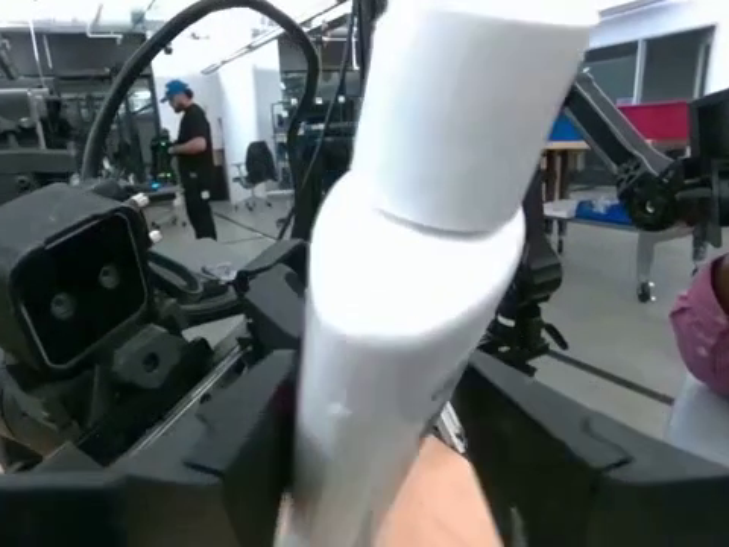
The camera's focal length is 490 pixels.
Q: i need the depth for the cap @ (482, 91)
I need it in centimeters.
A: 5.6cm
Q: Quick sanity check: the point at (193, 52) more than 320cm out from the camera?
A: Yes
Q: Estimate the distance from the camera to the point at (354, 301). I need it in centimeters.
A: 6.7cm
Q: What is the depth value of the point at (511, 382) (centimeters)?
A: 8.8cm
